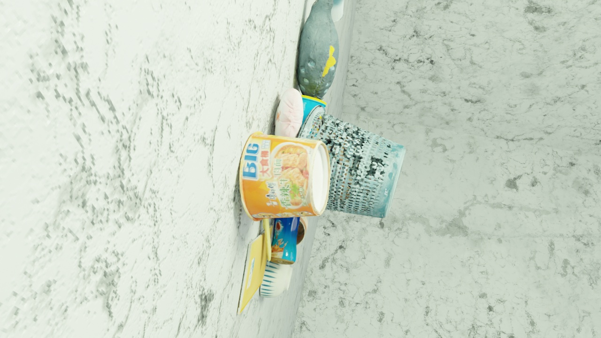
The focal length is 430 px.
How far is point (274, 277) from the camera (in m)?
1.072
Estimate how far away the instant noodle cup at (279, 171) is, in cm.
70.2
